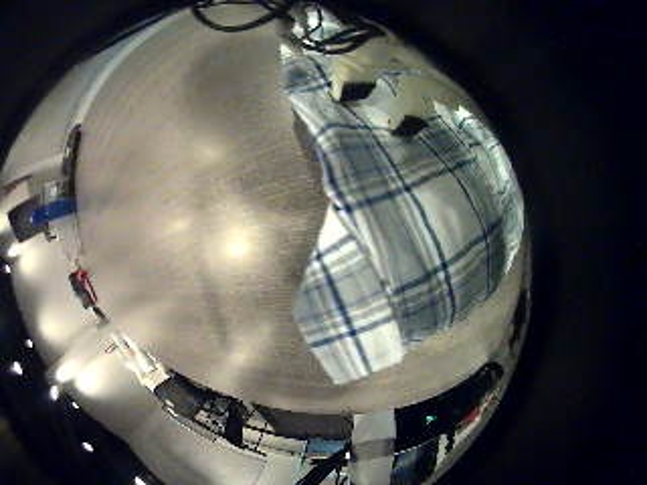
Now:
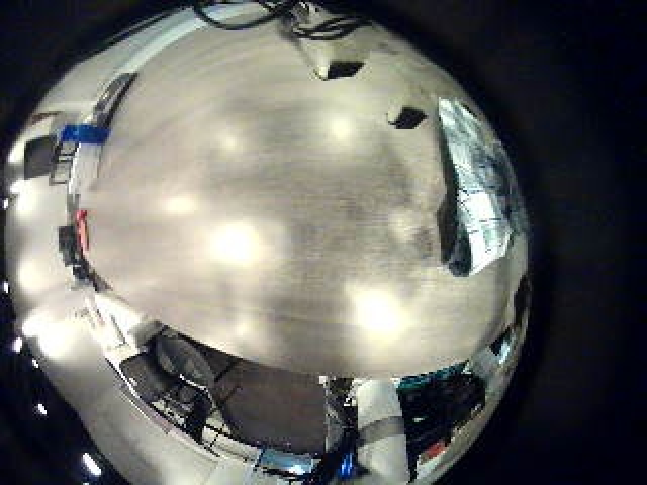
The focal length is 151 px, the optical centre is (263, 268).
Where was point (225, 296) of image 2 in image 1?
[192, 357]
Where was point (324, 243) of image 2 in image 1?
[242, 327]
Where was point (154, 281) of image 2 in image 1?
[147, 339]
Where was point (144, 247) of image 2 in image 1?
[130, 313]
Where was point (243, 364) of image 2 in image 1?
hidden
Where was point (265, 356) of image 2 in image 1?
[243, 397]
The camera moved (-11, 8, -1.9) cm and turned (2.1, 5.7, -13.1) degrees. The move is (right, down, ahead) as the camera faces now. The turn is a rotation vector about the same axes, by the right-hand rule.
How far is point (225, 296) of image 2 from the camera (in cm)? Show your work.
Same point in image 1: (192, 357)
Lens distortion: too large to triangulate
Depth ≈ 21.0 cm
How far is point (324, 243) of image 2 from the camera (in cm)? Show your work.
Same point in image 1: (242, 327)
Lens distortion: small
Without the rotation = (242, 327) rotated by (-2.1, -5.7, 13.1) degrees = (212, 327)
Parallax in x = 212 − 324 = -112 px
Pixels from centre = 212 − 263 = -51 px
Depth = (focal length × move right − pixels from centre × move ahead) ÷ parallax = (151 × (-11) − (-51) × (-1.9)) ÷ (-112) = (-1661 − 96.9) ÷ (-112) = -1757.9 ÷ (-112) = 15.7 cm
